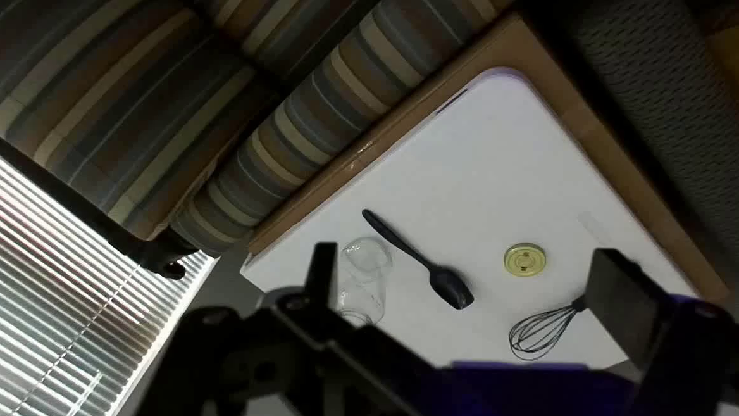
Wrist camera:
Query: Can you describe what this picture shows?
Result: A black gripper is over a white surface holding a clear jar, a dark spoon-like utensil, a round lid and a whisk, with a striped couch and window blinds nearby.
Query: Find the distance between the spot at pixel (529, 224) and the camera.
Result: 73.1 centimeters
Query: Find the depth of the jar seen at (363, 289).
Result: 70.3 centimeters
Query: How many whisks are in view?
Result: Just one
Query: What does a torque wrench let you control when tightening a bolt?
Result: How much torque is applied
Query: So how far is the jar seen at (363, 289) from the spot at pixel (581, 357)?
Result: 48.1 centimeters
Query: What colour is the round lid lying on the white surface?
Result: The round lid is gold-yellow.
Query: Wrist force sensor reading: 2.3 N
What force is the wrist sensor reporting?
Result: 2.3 N
